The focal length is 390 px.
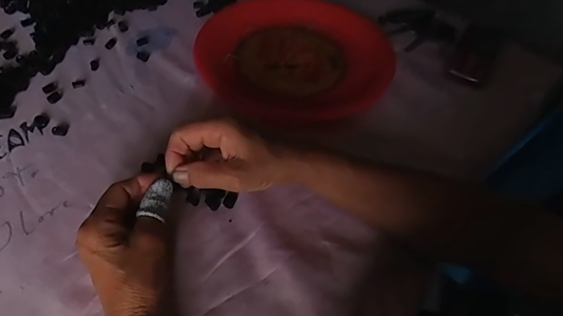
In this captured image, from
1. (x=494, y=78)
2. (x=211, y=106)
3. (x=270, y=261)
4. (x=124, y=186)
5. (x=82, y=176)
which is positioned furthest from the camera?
(x=494, y=78)

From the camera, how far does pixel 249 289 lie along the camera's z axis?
1.140 ft

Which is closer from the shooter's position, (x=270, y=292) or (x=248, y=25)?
(x=270, y=292)

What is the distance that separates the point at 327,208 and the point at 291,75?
0.683 feet

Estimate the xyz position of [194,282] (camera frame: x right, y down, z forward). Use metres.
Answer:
(-0.081, 0.115, 0.351)

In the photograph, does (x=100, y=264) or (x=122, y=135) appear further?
(x=122, y=135)

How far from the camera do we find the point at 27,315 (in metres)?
0.309

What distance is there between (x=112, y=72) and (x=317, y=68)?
0.927 feet

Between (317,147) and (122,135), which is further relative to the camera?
(122,135)

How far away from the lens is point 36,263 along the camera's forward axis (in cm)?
33.8

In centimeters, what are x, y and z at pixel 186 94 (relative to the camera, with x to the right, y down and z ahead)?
(-12.3, -8.1, 48.8)

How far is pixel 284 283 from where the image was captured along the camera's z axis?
1.151 feet

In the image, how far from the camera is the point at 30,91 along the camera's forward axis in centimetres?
46.4

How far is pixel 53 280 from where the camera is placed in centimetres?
32.9

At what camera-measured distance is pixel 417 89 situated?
21.12 inches

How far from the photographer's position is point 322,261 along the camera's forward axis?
0.374 meters

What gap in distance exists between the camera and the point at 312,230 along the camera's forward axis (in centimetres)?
39.6

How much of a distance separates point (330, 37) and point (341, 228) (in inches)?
12.35

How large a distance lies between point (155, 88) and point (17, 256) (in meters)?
0.256

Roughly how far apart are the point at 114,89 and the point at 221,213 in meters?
0.234

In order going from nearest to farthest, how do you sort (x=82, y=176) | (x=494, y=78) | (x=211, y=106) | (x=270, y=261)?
(x=270, y=261), (x=82, y=176), (x=211, y=106), (x=494, y=78)

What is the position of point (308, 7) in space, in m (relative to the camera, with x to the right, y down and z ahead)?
(0.039, -0.232, 0.612)

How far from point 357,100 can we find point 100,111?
32.4cm
